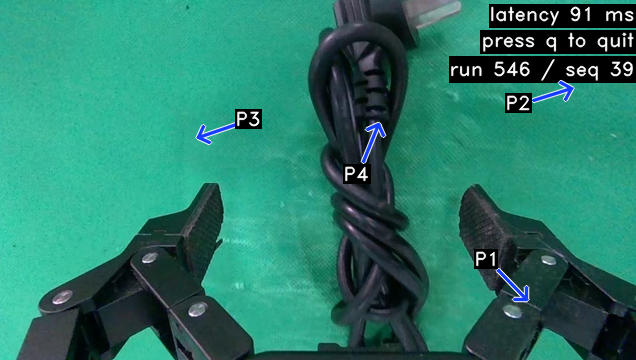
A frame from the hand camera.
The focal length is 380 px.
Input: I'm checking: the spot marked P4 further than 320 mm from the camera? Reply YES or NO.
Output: NO
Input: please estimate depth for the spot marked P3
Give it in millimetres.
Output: 174 mm
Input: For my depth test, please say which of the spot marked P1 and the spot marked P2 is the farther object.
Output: the spot marked P2
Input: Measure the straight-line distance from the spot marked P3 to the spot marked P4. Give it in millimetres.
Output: 88 mm
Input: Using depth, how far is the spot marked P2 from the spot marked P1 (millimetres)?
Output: 103 mm
